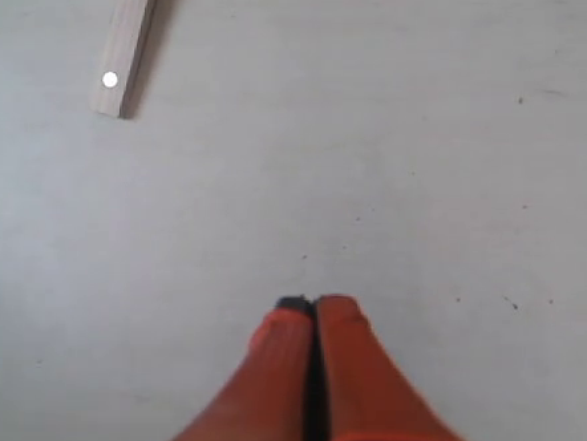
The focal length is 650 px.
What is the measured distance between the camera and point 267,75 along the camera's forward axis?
0.306 meters

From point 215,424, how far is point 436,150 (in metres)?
0.223

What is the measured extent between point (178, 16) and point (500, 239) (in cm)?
18.6

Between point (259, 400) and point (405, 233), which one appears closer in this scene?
point (259, 400)

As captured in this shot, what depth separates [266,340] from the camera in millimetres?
99

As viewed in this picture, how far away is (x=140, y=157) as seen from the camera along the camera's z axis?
0.319 metres

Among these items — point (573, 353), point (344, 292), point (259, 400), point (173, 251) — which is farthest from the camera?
point (173, 251)

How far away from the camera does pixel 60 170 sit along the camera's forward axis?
33.0cm

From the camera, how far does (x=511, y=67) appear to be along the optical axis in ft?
0.907

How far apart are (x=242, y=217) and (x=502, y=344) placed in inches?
4.93

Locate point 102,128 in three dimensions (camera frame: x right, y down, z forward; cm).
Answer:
(-9.4, -4.6, 32.6)

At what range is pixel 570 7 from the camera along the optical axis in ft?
0.893

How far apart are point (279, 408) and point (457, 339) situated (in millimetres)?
205

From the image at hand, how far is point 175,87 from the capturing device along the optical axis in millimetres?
318

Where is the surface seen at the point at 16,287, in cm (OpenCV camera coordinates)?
(-13.4, 3.2, 32.9)

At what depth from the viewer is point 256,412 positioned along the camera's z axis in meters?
0.080

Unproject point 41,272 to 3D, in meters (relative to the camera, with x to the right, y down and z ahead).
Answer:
(-0.121, 0.025, 0.327)

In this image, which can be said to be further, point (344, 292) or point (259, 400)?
point (344, 292)

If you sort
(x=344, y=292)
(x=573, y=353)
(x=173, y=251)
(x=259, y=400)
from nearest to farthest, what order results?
(x=259, y=400) → (x=573, y=353) → (x=344, y=292) → (x=173, y=251)

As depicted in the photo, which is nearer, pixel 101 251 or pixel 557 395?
pixel 557 395

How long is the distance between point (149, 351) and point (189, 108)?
0.115 m

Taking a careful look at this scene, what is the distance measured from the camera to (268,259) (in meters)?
0.298
